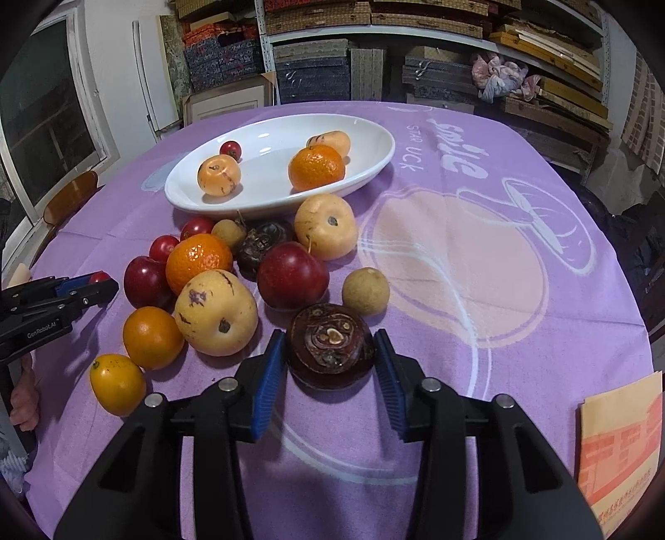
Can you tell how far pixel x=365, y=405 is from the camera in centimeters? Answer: about 11.2 cm
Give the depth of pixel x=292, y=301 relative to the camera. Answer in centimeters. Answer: about 12.6 cm
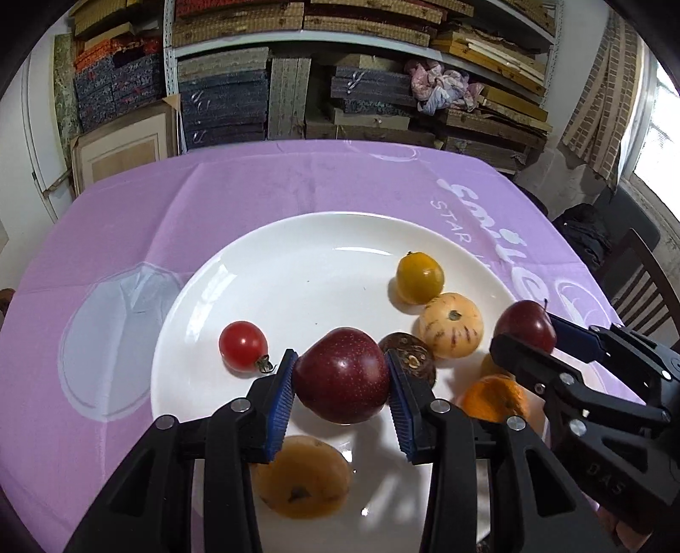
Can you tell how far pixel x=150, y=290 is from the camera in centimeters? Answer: about 19.2 cm
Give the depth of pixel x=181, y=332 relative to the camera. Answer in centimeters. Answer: about 14.0 cm
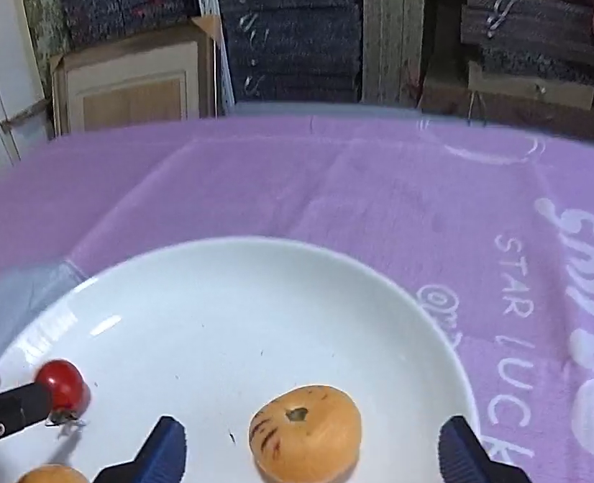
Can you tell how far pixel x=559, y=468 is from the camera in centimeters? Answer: about 16.5 cm
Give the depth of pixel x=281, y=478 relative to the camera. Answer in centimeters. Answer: about 15.7 cm
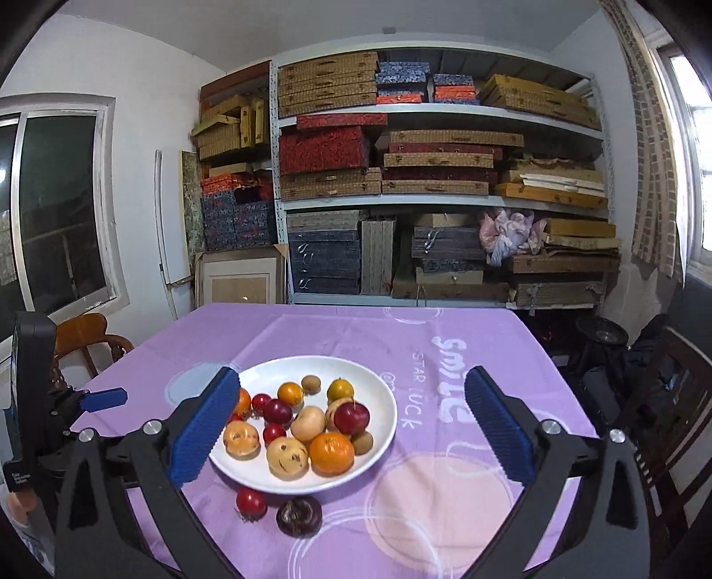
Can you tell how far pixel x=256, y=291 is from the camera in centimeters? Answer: about 143.9 cm
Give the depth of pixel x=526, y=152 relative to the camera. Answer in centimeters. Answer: about 119.3 cm
